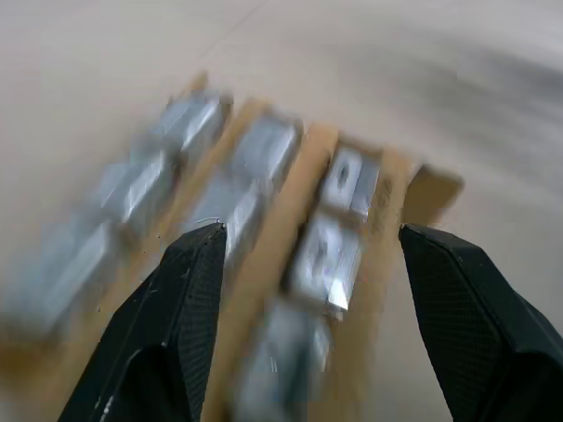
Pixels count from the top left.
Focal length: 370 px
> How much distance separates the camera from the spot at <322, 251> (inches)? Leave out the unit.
6.1
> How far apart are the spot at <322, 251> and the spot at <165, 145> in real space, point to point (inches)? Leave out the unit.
3.5
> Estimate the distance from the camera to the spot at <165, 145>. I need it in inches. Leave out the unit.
6.8
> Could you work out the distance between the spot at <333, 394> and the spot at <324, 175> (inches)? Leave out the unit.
4.1
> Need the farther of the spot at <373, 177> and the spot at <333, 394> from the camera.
spot at <373, 177>
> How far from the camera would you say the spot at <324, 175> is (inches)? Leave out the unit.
7.5
